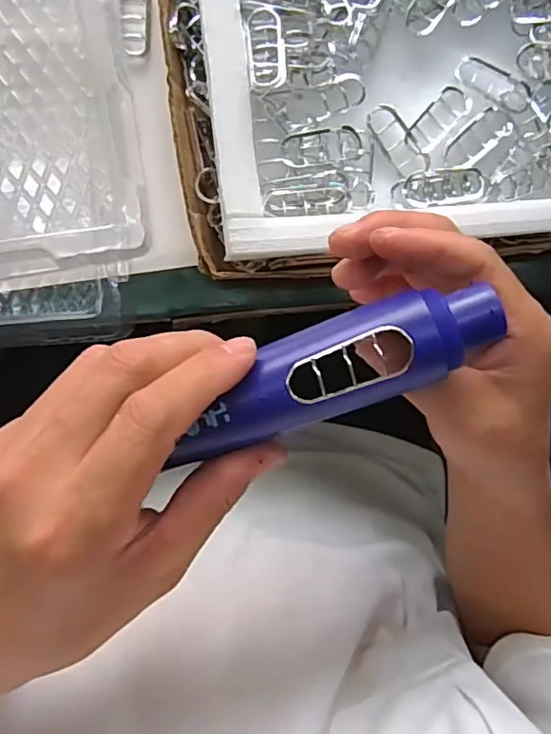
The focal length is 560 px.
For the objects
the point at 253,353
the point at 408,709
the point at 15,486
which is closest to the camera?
the point at 15,486

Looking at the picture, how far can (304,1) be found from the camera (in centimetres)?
30.3

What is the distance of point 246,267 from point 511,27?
23.4cm

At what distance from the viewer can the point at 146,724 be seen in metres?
0.29

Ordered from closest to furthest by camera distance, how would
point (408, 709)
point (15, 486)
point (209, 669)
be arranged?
point (15, 486)
point (408, 709)
point (209, 669)

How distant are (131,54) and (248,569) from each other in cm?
34.2

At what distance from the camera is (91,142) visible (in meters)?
0.32

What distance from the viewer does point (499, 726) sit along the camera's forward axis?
26.1cm

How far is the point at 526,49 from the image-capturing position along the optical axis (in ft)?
1.06

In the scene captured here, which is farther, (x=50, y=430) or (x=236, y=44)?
(x=236, y=44)

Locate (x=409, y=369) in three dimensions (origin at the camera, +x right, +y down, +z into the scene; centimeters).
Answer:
(5.2, -0.1, 21.2)

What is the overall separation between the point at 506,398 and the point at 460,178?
16.3 centimetres

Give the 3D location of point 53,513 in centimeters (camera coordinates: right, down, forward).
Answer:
(-6.8, 4.3, 18.6)

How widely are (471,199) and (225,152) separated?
0.511ft

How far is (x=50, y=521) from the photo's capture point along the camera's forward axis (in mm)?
185

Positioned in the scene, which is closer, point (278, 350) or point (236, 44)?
point (278, 350)

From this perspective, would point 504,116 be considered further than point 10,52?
Yes

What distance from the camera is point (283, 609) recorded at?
1.111 ft

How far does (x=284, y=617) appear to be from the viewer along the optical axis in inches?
13.19

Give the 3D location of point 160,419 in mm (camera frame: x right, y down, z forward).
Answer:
(-37, 15, 191)

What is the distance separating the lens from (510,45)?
328 mm

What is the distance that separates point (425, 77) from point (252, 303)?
187 mm

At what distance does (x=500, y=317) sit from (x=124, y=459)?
147 millimetres
